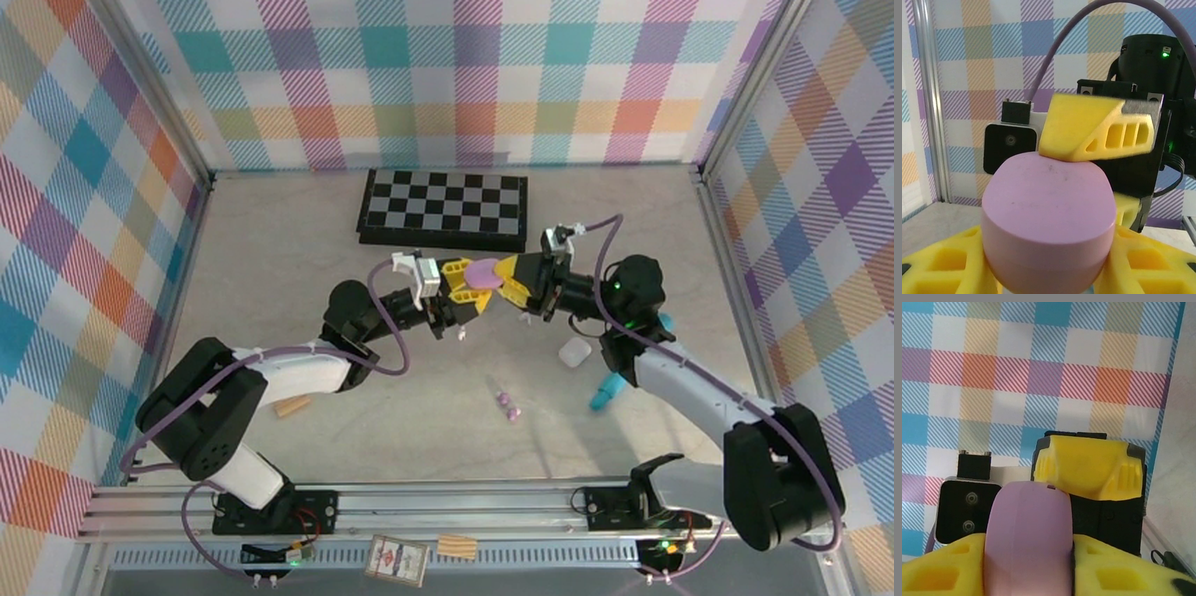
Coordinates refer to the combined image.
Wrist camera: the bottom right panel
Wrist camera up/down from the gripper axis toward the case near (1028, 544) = up
